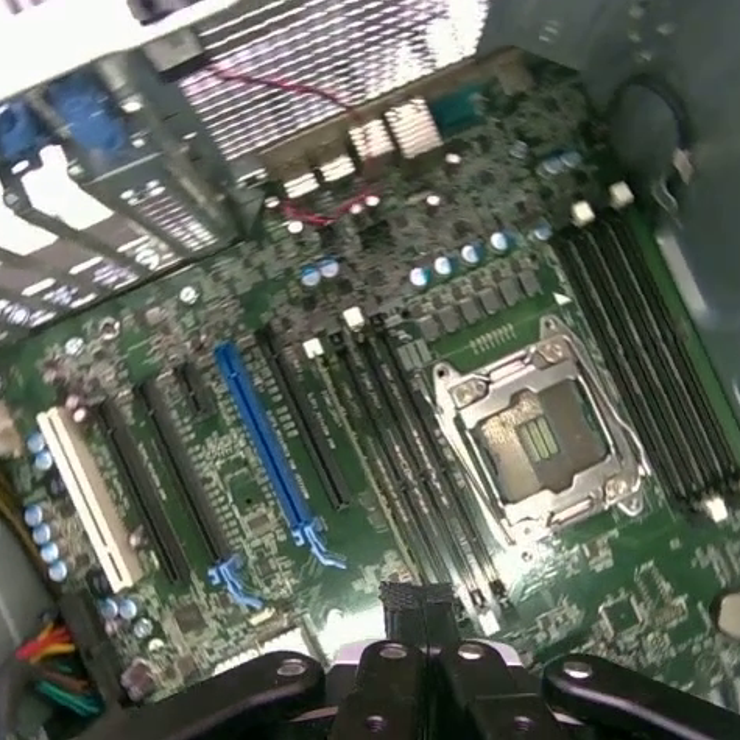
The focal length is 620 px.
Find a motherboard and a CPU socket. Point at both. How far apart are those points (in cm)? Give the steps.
Motherboard: at (449, 384), depth ≈ 29.0 cm
CPU socket: at (539, 435), depth ≈ 29.1 cm
Difference across the image ≈ 4.9 cm
Depth difference = 29.1 - 29.0 = 0.1 cm
Total distance = sqrt(difference across the image^2 + depth difference^2) = sqrt(4.9^2 + 0.1^2) = 4.9 cm
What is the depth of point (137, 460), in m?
0.285
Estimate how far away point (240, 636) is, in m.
0.287
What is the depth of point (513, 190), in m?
0.296
